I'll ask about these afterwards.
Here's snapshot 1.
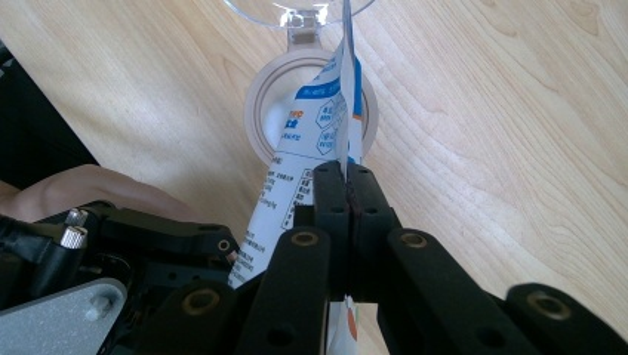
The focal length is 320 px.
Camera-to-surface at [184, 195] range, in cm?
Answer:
27.6 centimeters, roughly.
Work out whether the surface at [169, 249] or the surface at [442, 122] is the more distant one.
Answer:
The surface at [442, 122] is further away.
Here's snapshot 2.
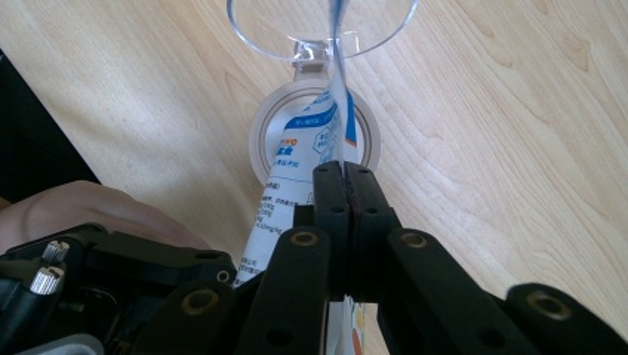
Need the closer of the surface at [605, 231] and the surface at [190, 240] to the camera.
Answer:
Should be the surface at [190, 240].
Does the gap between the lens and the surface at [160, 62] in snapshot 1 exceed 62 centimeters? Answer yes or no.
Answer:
No.
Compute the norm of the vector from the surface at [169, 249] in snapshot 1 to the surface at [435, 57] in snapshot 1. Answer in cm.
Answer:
Approximately 26.5 centimeters.
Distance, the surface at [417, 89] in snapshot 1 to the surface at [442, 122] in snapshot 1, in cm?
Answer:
Approximately 3.7 centimeters.
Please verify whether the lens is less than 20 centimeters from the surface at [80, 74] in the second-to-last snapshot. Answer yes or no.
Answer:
No.
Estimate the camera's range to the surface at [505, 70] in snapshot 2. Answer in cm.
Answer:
Close to 29.8 centimeters.
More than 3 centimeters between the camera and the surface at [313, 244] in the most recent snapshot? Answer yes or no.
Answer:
Yes.
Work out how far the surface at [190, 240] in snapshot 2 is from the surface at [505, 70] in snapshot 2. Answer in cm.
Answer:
My estimate is 30.7 centimeters.
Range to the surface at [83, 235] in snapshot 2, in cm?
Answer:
Close to 12.1 centimeters.
